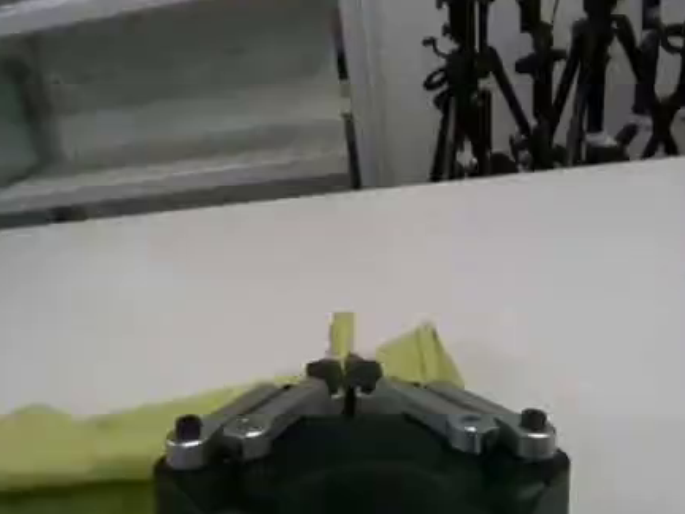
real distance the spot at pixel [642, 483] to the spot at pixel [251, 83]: 4.4 feet.
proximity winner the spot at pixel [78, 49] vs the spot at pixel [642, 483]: The spot at pixel [642, 483].
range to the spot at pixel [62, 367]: 1.2 feet.
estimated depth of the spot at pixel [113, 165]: 4.2 feet.
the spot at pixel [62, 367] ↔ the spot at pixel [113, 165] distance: 3.5 feet.
